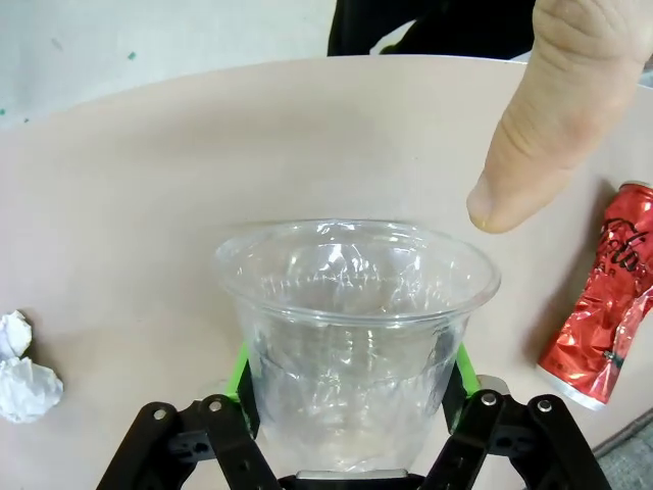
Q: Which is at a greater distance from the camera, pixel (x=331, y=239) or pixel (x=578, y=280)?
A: Pixel (x=578, y=280).
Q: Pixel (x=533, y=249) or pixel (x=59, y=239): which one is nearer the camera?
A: Pixel (x=59, y=239).
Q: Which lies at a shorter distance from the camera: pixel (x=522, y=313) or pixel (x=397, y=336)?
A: Pixel (x=397, y=336).
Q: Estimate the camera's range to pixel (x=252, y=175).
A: 150 millimetres.
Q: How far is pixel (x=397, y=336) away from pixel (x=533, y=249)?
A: 105 millimetres.
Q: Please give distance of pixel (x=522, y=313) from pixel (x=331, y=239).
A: 113 millimetres.
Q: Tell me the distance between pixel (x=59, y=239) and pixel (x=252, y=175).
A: 98 millimetres.
